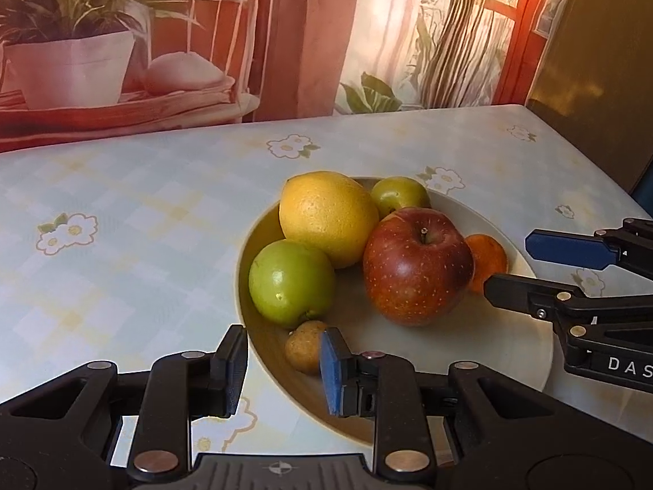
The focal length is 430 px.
To set a block down between the green apple @ column 291, row 277 and the red apple @ column 418, row 262 in the image, which side of the red apple @ column 418, row 262 should it go on, right or left?
Answer:
left
Does the left half of the photo contain more or less of the beige plate @ column 512, row 344 than the right half?
Answer:
less
If tape were laid horizontally from the left edge of the picture, which would it reach using less tape, the red apple @ column 418, row 262 or the green apple @ column 291, row 277?
Answer:
the green apple
